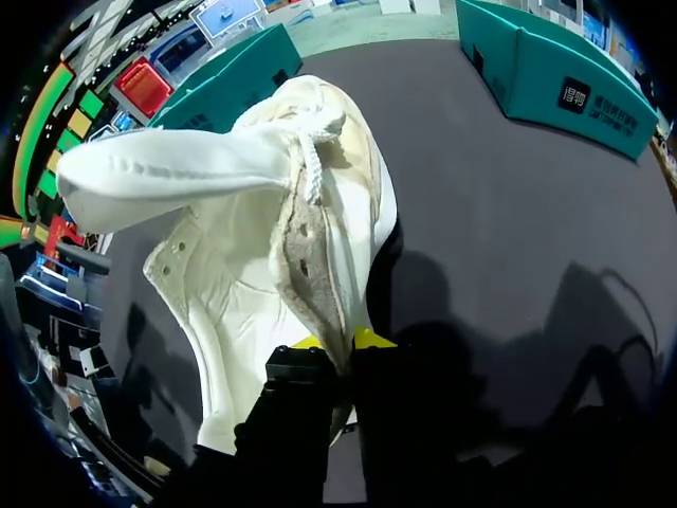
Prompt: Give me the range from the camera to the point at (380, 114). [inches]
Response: 10.8

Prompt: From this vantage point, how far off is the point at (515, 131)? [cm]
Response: 20.3

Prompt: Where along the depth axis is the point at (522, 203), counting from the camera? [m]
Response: 0.175

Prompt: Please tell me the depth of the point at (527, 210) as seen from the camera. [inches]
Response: 6.7

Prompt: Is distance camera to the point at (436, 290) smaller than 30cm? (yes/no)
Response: yes

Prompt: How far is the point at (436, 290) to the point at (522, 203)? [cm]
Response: 13.3

